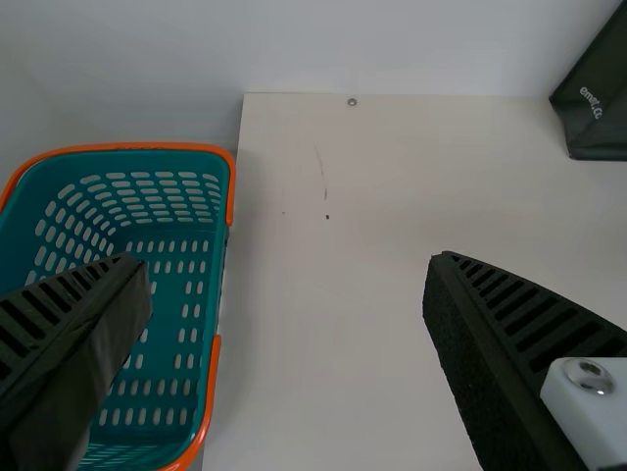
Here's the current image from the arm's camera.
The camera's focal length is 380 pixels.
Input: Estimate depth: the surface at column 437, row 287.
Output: 10.3 cm
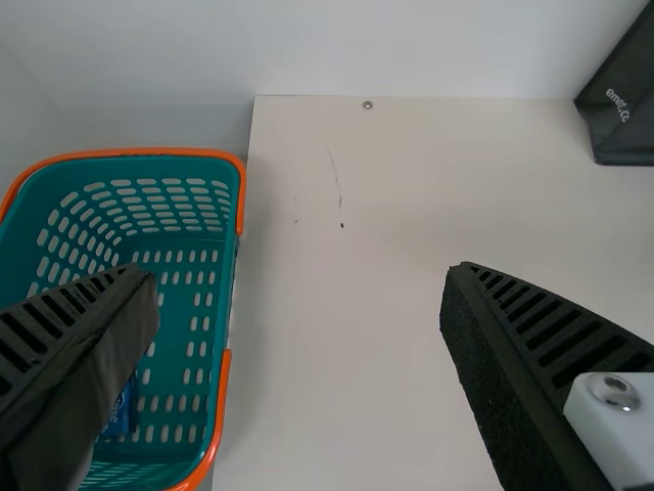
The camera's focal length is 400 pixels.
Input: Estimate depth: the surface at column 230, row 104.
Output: 61.4 cm
